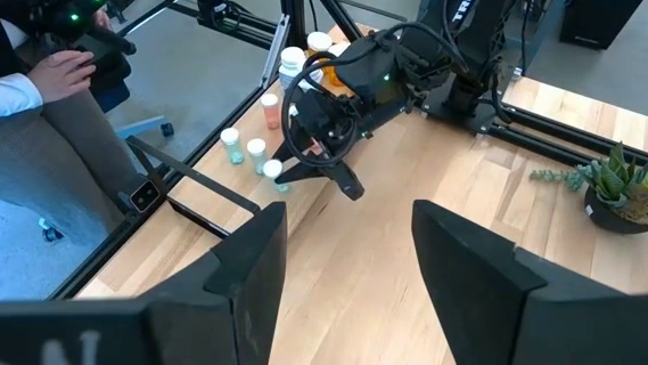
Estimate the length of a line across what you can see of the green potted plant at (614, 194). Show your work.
Actual size ≈ 10.0 cm
Edges: (597, 223), (634, 163)
Size in the image = √((634 - 597)² + (223 - 163)²) = 70 px
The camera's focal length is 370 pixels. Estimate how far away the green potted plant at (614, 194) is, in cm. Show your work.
Distance from the camera = focal length · actual size / size in the image = 370 · 10.0 / 70 = 52.9 cm
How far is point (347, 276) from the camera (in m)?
0.524
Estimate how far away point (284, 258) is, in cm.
9.7
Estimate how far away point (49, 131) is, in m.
0.815
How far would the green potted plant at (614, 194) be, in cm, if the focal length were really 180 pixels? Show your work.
Distance from the camera = focal length · actual size / size in the image = 180 · 10.0 / 70 = 25.7 cm
